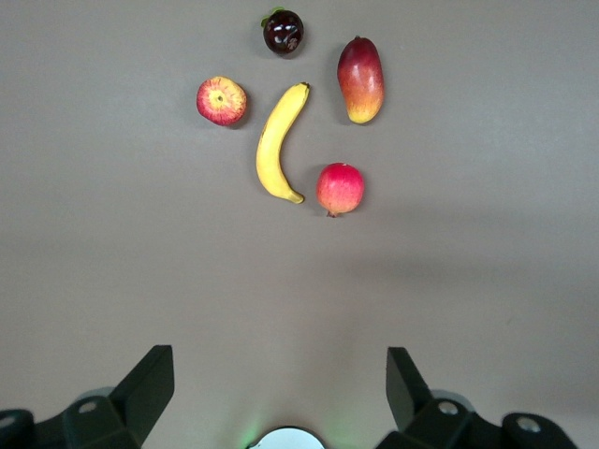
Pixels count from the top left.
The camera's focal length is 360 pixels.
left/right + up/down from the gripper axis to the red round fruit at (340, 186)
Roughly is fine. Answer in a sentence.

You'd move 7 cm to the right and 9 cm up.

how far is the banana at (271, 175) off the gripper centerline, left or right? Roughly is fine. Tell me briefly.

Just about 4 cm to the left.

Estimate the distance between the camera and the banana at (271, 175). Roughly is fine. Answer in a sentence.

I'd estimate 59 cm.

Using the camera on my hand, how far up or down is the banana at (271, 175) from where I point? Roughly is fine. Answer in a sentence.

I'd say 11 cm up.

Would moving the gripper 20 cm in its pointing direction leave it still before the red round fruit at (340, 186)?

yes

